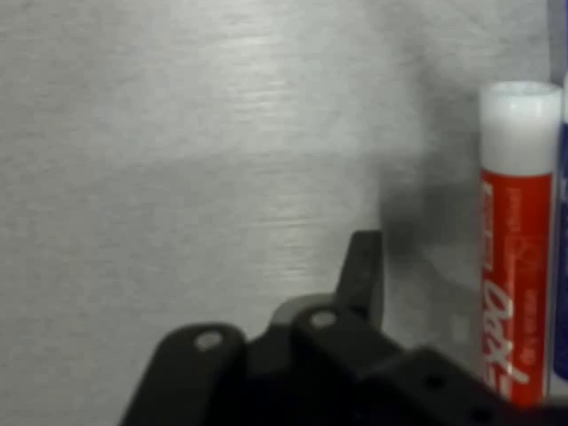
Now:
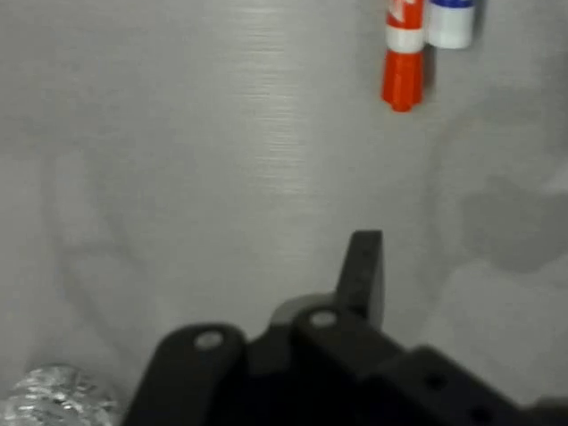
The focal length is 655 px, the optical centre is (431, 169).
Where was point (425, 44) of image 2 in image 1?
hidden
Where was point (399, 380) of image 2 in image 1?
on the gripper
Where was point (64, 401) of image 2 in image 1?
out of view
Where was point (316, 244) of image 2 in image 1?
out of view
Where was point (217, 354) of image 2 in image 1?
on the gripper
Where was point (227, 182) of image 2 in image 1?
out of view
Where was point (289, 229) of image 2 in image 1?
out of view
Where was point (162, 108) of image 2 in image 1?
out of view
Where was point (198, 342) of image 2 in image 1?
on the gripper
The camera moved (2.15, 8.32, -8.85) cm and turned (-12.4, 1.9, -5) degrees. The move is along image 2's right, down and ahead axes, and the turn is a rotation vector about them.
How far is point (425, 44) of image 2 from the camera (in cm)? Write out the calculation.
Same point in image 1: hidden, so can't triangulate
Depth ≈ 28.1 cm
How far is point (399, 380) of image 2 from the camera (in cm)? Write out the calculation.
Same point in image 1: it moves with the camera, so can't triangulate
Depth ≈ 9.2 cm
